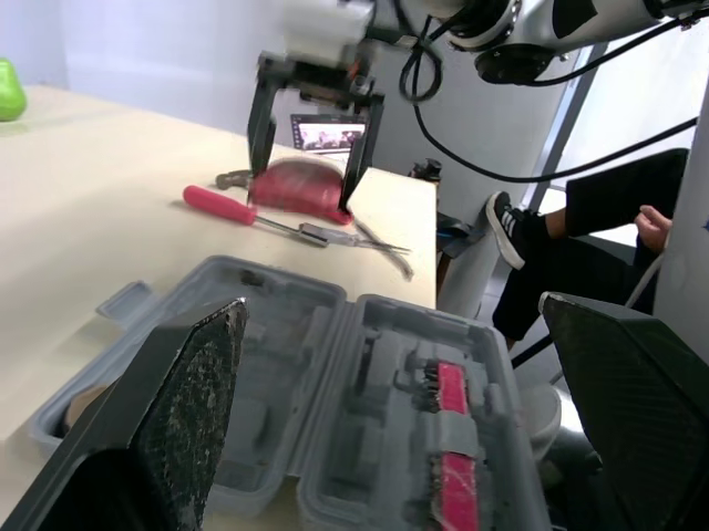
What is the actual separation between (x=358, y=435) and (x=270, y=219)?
306mm

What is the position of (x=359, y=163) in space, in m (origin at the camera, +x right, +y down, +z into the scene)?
(0.002, -0.084, 0.356)

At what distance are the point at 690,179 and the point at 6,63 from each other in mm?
775

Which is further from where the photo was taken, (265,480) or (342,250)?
(342,250)

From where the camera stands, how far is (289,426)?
220 millimetres

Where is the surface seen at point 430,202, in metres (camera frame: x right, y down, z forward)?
(0.110, -0.097, 0.663)

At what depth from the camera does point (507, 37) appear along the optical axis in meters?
0.35

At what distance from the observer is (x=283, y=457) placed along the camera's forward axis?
20.1 cm

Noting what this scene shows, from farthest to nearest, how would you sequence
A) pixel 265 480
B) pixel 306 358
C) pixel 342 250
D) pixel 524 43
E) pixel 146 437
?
1. pixel 342 250
2. pixel 524 43
3. pixel 306 358
4. pixel 265 480
5. pixel 146 437

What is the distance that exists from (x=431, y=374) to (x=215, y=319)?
22.2cm

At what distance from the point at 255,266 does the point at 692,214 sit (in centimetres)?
28.9

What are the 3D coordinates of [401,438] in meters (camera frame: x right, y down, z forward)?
(0.024, 0.092, 0.234)

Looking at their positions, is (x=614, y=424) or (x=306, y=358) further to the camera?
(x=306, y=358)

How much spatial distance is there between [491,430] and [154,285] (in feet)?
0.82

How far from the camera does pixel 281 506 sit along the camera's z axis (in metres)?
0.20

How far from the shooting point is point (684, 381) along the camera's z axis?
62 millimetres

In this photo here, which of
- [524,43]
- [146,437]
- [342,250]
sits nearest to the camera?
[146,437]

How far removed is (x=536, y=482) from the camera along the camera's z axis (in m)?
0.21

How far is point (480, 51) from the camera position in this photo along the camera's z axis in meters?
0.36

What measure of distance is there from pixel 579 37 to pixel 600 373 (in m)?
0.34

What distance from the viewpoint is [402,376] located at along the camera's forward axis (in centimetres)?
27.6

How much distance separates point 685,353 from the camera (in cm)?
6.7

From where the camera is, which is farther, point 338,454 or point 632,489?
point 338,454
